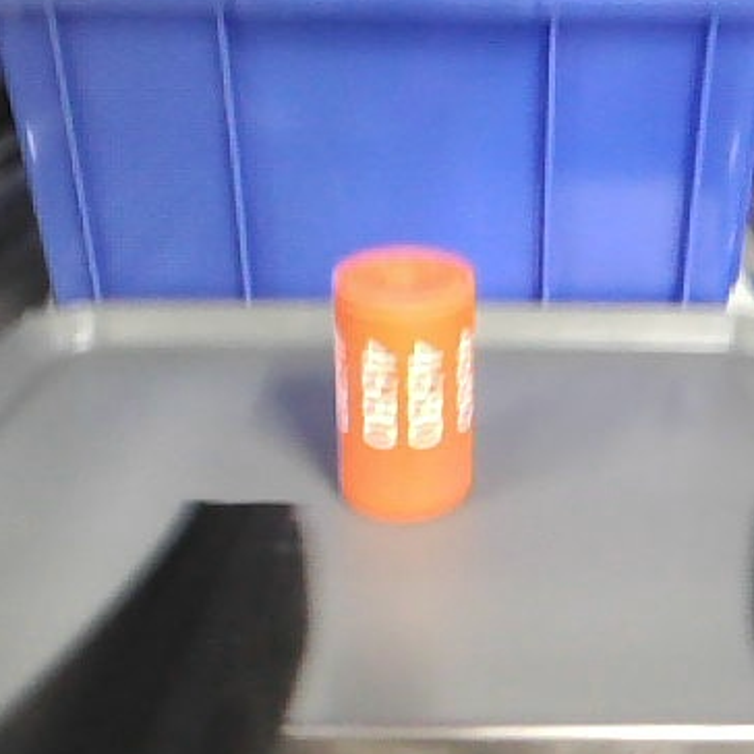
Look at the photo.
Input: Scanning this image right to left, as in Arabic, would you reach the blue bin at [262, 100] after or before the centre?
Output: after
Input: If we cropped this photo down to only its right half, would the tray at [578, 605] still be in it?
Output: yes
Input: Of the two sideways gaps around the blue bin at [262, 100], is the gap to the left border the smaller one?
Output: yes
